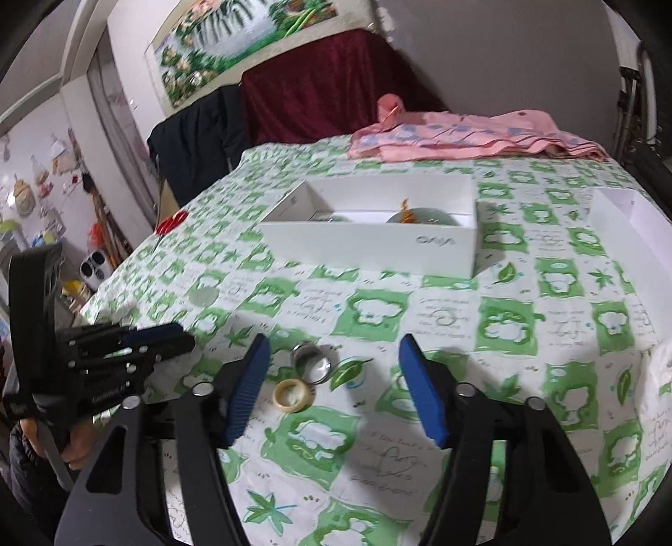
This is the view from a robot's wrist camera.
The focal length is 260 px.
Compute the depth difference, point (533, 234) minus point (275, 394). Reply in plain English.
0.039 m behind.

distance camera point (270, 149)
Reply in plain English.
0.650 m, roughly.

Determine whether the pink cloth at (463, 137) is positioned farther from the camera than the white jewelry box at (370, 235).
Yep

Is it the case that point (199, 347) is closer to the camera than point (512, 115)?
Yep

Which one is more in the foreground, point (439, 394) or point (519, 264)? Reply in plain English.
That would be point (439, 394).

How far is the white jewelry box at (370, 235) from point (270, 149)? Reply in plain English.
That's roughly 0.602 m.

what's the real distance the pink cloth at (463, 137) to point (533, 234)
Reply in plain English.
It's about 0.276 m.

